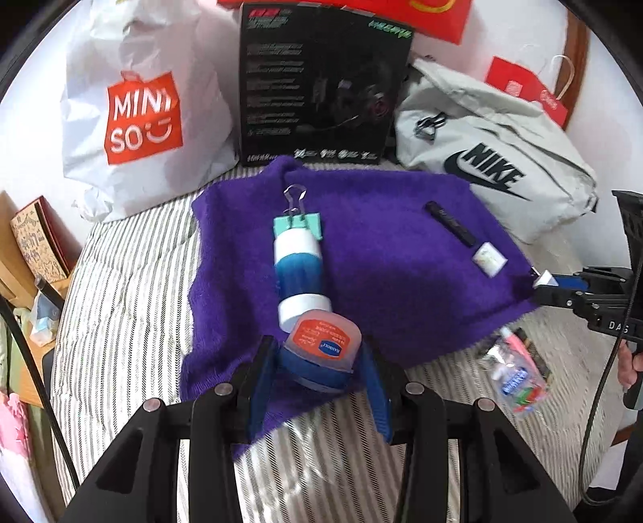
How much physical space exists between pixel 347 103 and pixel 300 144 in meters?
0.086

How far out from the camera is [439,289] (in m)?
0.217

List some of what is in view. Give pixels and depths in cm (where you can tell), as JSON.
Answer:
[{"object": "clear bottle", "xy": [519, 378]}, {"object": "orange lid", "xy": [324, 348], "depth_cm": 10.7}, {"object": "black stick", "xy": [452, 223], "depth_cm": 26.4}, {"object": "teal binder clip", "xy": [297, 225]}, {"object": "purple towel", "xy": [402, 282], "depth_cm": 21.7}, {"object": "white cylinder", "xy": [488, 260], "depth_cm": 22.1}]

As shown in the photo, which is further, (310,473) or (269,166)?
(269,166)

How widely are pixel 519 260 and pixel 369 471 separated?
10.75 inches

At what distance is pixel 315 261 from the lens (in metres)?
0.179

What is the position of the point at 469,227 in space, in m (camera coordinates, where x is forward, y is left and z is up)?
(0.277, -0.201, 0.068)

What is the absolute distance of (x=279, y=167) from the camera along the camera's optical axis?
238 mm

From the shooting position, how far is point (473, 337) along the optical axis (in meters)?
0.184

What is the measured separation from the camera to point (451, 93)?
0.710 feet

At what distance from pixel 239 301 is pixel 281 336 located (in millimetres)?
41

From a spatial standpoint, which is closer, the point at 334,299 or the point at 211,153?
the point at 334,299

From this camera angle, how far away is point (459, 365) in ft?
0.585

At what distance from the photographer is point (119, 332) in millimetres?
162

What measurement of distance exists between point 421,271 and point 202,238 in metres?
0.202

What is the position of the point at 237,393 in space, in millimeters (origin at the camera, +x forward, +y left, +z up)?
(73, 27, -38)

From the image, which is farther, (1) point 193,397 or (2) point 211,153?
(2) point 211,153

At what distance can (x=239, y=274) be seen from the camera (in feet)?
0.650
